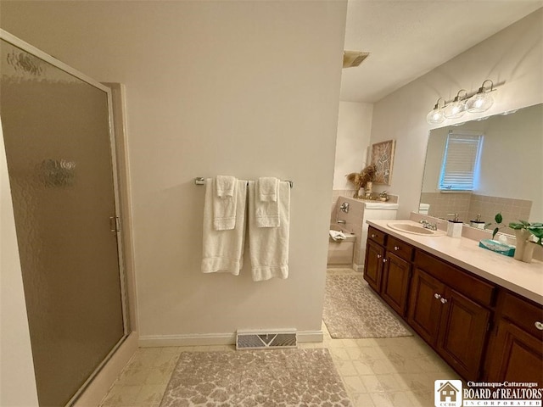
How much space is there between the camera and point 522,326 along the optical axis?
1020mm

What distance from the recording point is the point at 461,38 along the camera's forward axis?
1.77 metres

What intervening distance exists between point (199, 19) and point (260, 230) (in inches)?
55.6

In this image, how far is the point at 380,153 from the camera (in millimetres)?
3201

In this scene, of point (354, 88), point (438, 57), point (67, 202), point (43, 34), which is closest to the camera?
point (67, 202)

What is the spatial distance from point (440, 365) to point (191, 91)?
8.54 ft

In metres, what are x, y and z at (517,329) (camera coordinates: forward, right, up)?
(1.03, 1.23, -0.63)

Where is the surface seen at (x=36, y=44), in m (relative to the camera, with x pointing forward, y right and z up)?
(1.28, -1.45, 0.98)

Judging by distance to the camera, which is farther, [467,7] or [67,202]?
[467,7]

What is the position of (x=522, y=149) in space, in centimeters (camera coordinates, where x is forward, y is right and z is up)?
(154, 187, 40)

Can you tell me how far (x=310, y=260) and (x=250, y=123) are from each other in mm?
1087

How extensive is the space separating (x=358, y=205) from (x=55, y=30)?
10.7ft

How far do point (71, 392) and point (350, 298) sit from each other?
2252 mm

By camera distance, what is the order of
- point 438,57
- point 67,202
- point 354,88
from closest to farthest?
1. point 67,202
2. point 438,57
3. point 354,88

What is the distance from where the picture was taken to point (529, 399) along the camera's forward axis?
3.35ft

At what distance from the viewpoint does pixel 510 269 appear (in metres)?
1.22

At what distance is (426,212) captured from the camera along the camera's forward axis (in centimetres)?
236

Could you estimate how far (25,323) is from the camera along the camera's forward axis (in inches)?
25.2

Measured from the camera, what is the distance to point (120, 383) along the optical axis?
1.32 m

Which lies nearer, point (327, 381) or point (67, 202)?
point (67, 202)

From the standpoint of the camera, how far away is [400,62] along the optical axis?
7.14ft

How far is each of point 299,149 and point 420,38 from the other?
1573 millimetres

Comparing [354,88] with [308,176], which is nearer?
[308,176]
